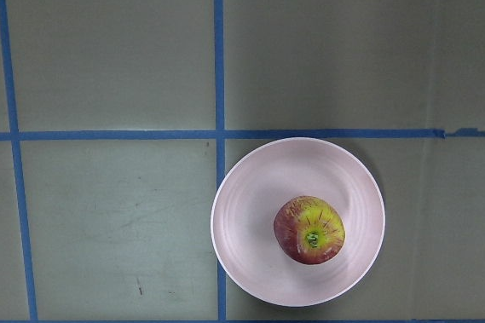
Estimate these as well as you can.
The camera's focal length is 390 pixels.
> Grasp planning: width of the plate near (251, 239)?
Probably around 19.9 centimetres.
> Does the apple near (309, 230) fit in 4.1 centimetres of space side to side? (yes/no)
No
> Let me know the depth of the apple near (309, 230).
Depth: 40.4 centimetres.
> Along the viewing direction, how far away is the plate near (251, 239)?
Approximately 47.8 centimetres.
